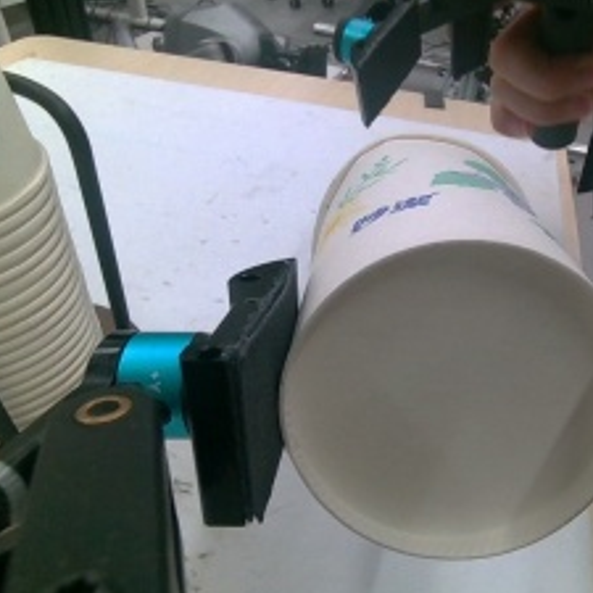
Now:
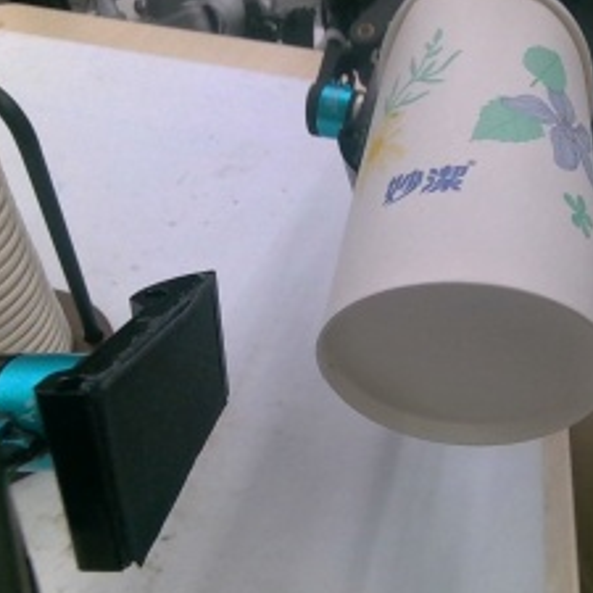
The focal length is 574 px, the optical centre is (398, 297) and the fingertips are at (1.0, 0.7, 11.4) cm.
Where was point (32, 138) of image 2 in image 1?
[85, 145]
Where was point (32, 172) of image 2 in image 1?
[83, 179]
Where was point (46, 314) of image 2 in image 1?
[84, 326]
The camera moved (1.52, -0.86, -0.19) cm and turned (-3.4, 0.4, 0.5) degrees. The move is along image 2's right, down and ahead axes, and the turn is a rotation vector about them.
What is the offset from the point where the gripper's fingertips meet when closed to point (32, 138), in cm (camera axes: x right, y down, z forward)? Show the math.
Match in image 1: (85, 145)
Lens distortion: small
Corrected for the turn = (85, 145) rotated by (3.4, -0.4, -0.5) degrees = (73, 110)
Shift in x = 73 - 32 = 41 px
Pixels from centre = 73 - 398 = -325 px
Depth = (focal length * move right - pixels from centre * move ahead) / shift = (574 * 1.52 - (-325) * (-0.19)) / 41 = (872.48 - 61.75) / 41 = 810.73 / 41 = 19.8 cm
Right of the camera = (x - centre x) * depth / focal length = (32 - 398) * 19.8 / 574 = -12.6 cm
Down from the camera = (y - centre y) * depth / focal length = (138 - 297) * 19.8 / 574 = -5.5 cm
From the fingertips = (right, down, depth) - fingertips = (-12.6, -5.5, 19.8) - (1.0, 0.7, 11.4) = (-13.6, -6.2, 8.4) cm
Is that point where the fingertips would close? no
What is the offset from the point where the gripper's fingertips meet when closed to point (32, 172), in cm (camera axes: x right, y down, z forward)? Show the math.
Match in image 1: (83, 179)
Lens distortion: small
Corrected for the turn = (83, 179) rotated by (3.4, -0.4, -0.5) degrees = (72, 145)
Shift in x = 72 - 32 = 40 px
Pixels from centre = 72 - 398 = -326 px
Depth = (focal length * move right - pixels from centre * move ahead) / shift = (574 * 1.52 - (-326) * (-0.19)) / 40 = (872.48 - 61.94) / 40 = 810.54 / 40 = 20.3 cm
Right of the camera: about -13.1 cm
Down from the camera: about -4.5 cm
From the fingertips = (right, down, depth) - fingertips = (-13.1, -4.5, 20.3) - (1.0, 0.7, 11.4) = (-14.1, -5.2, 8.9) cm
Is that point where the fingertips would close? no
